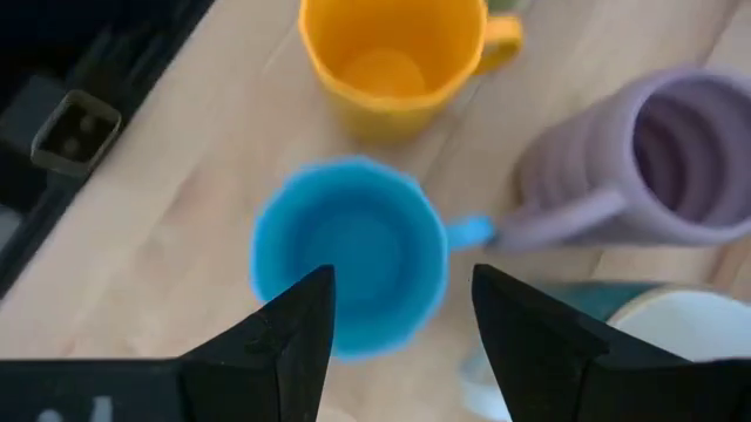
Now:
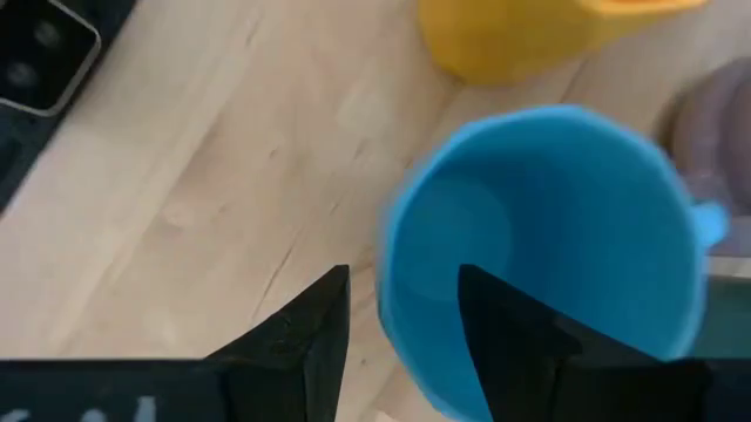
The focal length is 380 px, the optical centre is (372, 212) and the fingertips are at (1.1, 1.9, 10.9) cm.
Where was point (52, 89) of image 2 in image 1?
[88, 152]
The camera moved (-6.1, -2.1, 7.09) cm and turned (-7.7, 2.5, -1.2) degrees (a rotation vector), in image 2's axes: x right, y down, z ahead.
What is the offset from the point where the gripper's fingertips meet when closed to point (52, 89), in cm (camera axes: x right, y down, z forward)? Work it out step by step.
Same point in image 1: (88, 152)
Lens distortion: small
Corrected for the turn = (88, 152) rotated by (7.7, -2.5, 1.2) degrees = (53, 88)
Shift in x = 53 - 52 = 1 px, too small to triangulate
Depth by eye: about 16.4 cm
Right of the camera: about -14.0 cm
Down from the camera: about -5.4 cm
Offset = (right, down, depth) - fingertips = (-14.0, -5.4, 16.4) - (1.1, 1.9, 10.9) = (-15.1, -7.3, 5.5) cm
Between the fingers? no
